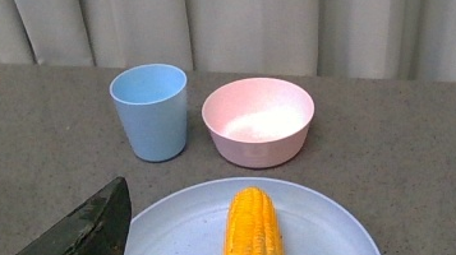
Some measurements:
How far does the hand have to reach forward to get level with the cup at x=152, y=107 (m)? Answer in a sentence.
Along the tool axis, the cup at x=152, y=107 sits beyond the tool tip by 0.340 m.
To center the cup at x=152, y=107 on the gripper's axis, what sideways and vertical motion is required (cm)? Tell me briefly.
It's 14.2 cm left and 20.7 cm down.
